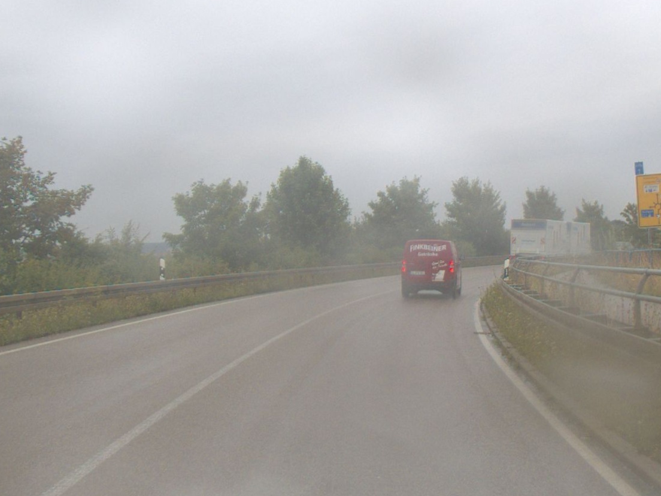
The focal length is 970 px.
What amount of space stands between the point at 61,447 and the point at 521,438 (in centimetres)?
372

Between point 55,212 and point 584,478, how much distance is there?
69.3 ft

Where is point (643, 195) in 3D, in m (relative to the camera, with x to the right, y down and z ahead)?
(23.30, -3.70, 71.14)

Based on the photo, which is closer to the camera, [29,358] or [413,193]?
[29,358]

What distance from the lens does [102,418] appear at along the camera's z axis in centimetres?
888

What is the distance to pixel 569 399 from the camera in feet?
31.5

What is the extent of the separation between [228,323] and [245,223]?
24.0 m

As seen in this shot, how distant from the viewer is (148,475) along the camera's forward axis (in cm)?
667

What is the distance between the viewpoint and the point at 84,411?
9.26 metres

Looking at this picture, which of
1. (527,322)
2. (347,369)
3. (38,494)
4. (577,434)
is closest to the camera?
(38,494)

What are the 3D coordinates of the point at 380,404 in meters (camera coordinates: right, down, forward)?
(0.51, 1.52, 9.86)

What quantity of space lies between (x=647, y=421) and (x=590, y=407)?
4.70ft

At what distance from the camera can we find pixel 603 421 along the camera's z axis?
8.45 meters

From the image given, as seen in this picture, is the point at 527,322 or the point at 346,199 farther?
the point at 346,199

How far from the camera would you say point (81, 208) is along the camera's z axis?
25.8 meters

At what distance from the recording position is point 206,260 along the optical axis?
4056 cm

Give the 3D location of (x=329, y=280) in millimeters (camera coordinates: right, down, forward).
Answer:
(-25, 1505, 46500)

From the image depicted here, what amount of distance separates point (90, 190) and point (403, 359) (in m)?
16.1

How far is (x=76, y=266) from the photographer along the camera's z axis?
29865 mm

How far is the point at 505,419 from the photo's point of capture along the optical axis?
9024mm

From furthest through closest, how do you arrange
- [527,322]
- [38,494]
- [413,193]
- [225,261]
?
[413,193], [225,261], [527,322], [38,494]

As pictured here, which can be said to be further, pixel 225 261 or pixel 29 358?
pixel 225 261

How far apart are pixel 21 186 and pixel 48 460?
21.0 metres
